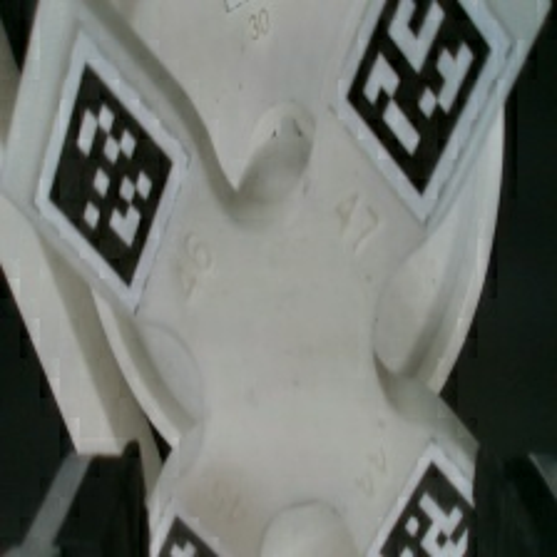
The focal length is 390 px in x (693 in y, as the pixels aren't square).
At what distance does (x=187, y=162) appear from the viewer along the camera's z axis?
8.1cm

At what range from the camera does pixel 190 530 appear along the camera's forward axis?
0.098 m

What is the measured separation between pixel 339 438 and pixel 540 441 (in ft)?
0.651

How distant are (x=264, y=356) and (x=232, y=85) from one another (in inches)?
4.67

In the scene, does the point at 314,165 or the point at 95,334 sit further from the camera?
the point at 95,334

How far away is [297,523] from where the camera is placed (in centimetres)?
9.6

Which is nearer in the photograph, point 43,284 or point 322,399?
point 322,399

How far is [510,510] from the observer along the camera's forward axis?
70 mm

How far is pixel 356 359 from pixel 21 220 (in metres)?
0.164

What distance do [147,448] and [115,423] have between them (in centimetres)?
2.2

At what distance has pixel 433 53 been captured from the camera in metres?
0.074

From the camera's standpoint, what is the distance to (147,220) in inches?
3.29

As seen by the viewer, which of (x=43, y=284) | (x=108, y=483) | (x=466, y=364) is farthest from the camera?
(x=466, y=364)

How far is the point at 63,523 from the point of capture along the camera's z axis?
0.065 m

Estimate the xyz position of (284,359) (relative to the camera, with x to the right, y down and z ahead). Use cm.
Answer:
(0.0, 1.1, 8.8)

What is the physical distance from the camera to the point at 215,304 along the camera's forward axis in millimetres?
86

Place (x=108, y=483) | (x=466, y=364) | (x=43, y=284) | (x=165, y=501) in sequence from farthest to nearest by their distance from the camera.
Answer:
1. (x=466, y=364)
2. (x=43, y=284)
3. (x=165, y=501)
4. (x=108, y=483)

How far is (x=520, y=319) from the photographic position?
0.704 ft

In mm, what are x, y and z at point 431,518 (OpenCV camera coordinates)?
(36, 33, 96)

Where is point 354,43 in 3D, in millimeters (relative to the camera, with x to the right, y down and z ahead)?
(14, -24, 74)

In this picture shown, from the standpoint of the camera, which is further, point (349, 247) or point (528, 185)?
point (528, 185)

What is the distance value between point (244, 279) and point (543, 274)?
19.3cm

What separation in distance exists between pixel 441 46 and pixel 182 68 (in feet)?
0.459
